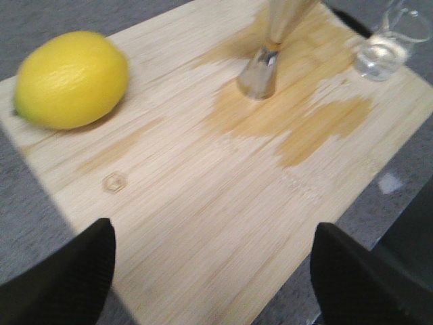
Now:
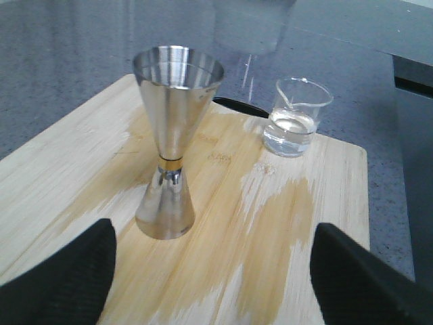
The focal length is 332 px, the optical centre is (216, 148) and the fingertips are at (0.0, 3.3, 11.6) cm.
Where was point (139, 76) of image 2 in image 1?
out of view
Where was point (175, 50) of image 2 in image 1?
out of view
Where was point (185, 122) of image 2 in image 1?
[292, 16]
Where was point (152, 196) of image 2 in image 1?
[251, 67]
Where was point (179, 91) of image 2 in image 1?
out of view
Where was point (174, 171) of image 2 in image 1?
[271, 52]
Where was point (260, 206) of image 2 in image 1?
[323, 103]
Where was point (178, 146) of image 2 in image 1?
[281, 34]
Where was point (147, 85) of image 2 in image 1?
out of view
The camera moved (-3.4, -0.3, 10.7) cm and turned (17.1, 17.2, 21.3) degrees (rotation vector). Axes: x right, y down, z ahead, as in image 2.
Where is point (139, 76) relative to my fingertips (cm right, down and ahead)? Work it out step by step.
Match in image 1: out of view, so can't triangulate
Depth ≈ 15.7 cm
Right of the camera = (x - centre x) · depth / focal length = (139 - 216) · 15.7 / 332 = -3.6 cm
Down from the camera = (y - centre y) · depth / focal length = (76 - 148) · 15.7 / 332 = -3.4 cm
From the fingertips = (right, down, depth) - fingertips = (-3.6, -3.4, 15.7) - (0.0, 3.3, 11.6) = (-3.6, -6.7, 4.1) cm
If I closed now, would that point be between the fingertips? no
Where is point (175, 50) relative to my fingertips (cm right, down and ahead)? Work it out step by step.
Match in image 1: out of view, so can't triangulate
Depth ≈ 17.4 cm
Right of the camera = (x - centre x) · depth / focal length = (175 - 216) · 17.4 / 332 = -2.1 cm
Down from the camera = (y - centre y) · depth / focal length = (50 - 148) · 17.4 / 332 = -5.1 cm
From the fingertips = (right, down, depth) - fingertips = (-2.1, -5.1, 17.4) - (0.0, 3.3, 11.6) = (-2.1, -8.4, 5.8) cm
If I closed now, would that point be between the fingertips? no
